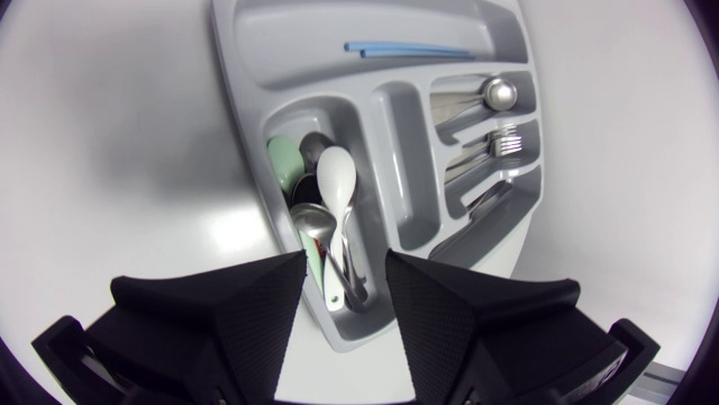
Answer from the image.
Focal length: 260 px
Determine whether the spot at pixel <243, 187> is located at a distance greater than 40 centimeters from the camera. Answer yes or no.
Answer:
no
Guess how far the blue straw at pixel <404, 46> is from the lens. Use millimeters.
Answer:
approximately 201 millimeters
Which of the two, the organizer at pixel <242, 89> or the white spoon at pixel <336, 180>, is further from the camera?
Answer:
the white spoon
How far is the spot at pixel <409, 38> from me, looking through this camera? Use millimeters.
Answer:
approximately 208 millimeters
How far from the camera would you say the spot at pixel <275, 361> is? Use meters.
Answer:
approximately 0.078 meters
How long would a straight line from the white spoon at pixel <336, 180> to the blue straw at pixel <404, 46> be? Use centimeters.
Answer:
approximately 14.1 centimeters
